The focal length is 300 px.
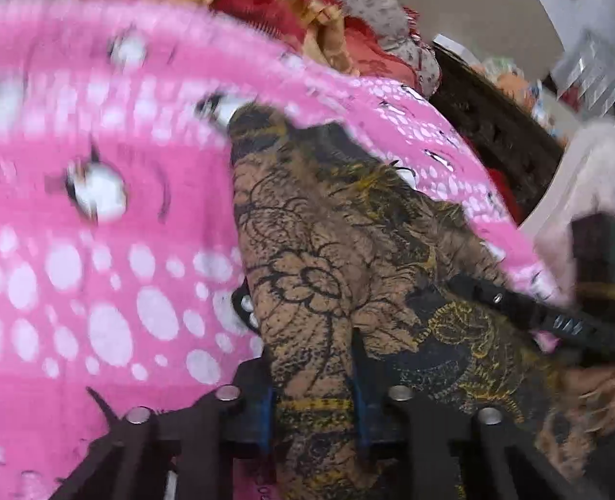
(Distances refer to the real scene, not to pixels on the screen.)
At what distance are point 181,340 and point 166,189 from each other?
0.082 meters

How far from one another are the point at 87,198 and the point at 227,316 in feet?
0.304

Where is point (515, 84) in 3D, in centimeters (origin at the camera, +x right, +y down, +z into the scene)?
(103.9, -85.3, 105.4)

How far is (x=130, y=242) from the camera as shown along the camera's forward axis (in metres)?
0.117

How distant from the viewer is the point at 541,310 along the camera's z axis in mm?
139

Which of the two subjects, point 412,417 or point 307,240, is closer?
point 412,417

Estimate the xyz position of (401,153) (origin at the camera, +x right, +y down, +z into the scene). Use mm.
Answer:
(104, -108, 306)

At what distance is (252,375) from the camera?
9.6 cm

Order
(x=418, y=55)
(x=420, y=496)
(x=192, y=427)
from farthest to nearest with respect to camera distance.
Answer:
(x=418, y=55) > (x=192, y=427) > (x=420, y=496)

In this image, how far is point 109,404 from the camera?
0.074 meters

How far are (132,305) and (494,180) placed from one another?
761 millimetres

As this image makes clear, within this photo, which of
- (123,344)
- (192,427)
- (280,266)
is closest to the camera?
(192,427)

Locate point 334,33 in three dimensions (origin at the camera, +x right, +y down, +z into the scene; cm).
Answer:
(7.0, -59.8, 65.9)

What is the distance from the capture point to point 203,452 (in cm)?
5.7

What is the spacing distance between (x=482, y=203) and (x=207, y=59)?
1.219ft

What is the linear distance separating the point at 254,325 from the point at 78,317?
0.075 m

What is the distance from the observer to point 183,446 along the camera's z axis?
0.189ft

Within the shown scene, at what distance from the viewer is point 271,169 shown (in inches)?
5.59

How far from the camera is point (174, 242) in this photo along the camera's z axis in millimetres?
129

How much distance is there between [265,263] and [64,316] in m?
0.087

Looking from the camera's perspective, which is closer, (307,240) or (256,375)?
(256,375)

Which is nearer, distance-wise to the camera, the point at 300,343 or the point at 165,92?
the point at 300,343

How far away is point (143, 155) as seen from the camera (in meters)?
0.145
